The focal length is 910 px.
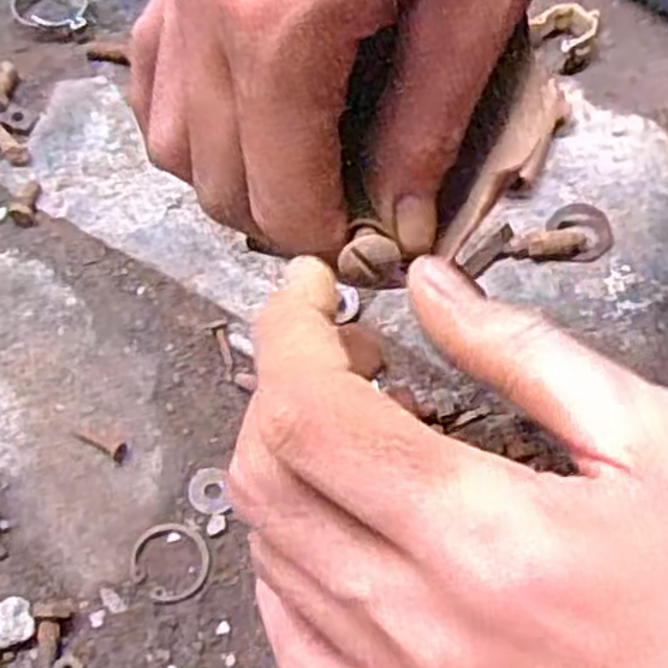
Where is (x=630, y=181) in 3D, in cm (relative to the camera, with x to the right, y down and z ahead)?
(13.6, -7.0, 41.5)

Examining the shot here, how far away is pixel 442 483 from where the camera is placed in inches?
5.71

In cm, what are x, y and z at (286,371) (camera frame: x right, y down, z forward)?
(-0.8, 0.6, 15.6)

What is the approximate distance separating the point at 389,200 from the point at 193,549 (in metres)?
0.195

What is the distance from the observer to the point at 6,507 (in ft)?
1.138

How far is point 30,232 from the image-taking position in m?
0.402

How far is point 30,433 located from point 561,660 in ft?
0.880

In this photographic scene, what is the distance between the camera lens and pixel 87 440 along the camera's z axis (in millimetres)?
360

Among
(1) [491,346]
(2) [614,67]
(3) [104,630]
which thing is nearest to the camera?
(1) [491,346]

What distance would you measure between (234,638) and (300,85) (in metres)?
0.223

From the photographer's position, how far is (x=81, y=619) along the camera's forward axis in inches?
12.82

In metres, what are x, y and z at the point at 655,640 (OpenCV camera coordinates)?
(0.050, 0.047, 0.142)

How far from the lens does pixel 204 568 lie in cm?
33.7

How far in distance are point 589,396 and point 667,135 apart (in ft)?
0.995

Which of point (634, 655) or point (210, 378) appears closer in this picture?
point (634, 655)

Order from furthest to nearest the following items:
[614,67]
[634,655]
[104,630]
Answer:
[614,67], [104,630], [634,655]

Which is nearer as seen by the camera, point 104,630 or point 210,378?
point 104,630

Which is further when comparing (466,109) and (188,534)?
(188,534)

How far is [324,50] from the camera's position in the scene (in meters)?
0.165

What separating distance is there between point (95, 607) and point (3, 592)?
0.112ft

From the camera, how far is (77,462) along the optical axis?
13.99 inches

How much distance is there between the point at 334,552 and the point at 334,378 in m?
0.031

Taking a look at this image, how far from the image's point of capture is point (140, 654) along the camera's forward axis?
12.61 inches
